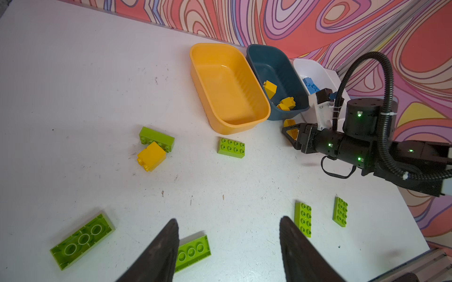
<question>Which side of the yellow lego located at [151, 157] is the green brick located at [68, 252] not on, right or left? Return JSON.</question>
<answer>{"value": "right"}</answer>
<question>If an object at the centre and the yellow lego located at [151, 157] were listed from left to right, would the yellow lego located at [151, 157] be listed before or after the centre object? Return JSON.</question>
<answer>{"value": "before"}</answer>
<question>To set a block down between the green lego located at [149, 135] and the green brick located at [68, 252] in the image, which side of the green brick located at [68, 252] should it go on, right or left? Return JSON.</question>
<answer>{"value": "right"}</answer>
<question>If the image is read out row by row starting from the top, is the yellow lego located at [151, 157] reached after the green brick located at [68, 252]? Return JSON.</question>
<answer>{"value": "no"}</answer>
<question>In the camera image, if the gripper moves a little to the right, is it moving away from or toward the green lego located at [149, 135]? Return JSON.</question>
<answer>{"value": "away from"}</answer>
